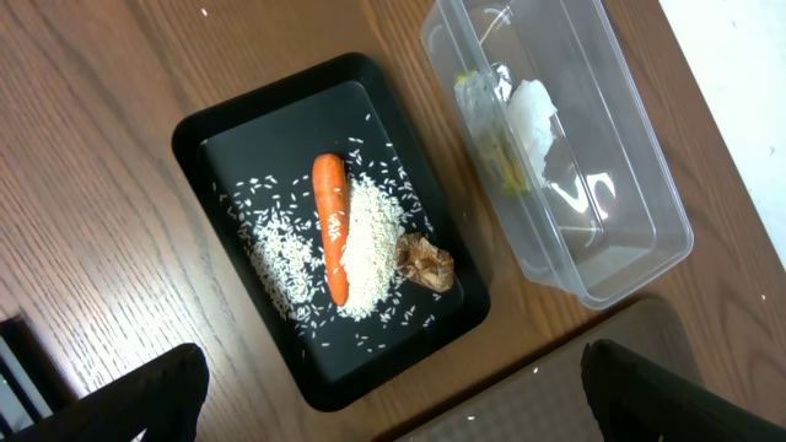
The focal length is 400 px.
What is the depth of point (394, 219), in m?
0.390
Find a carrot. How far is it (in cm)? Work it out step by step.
Location: (332, 189)
Endpoints: (326, 155), (346, 301)
Size in pixels = √((346 − 326)² + (301 − 155)²) = 147 px
Physical size ≈ 13.4 cm
Distance = focal length × physical size ÷ size in pixels = 400 × 13.4 ÷ 147 = 36.5 cm
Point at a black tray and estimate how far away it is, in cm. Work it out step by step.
Location: (258, 136)
Endpoints: (265, 87), (408, 366)
Size in pixels = √((408 − 265)² + (366 − 87)²) = 314 px
Physical size ≈ 28.5 cm
Distance = focal length × physical size ÷ size in pixels = 400 × 28.5 ÷ 314 = 36.3 cm
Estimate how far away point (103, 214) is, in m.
0.333
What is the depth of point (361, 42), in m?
0.393
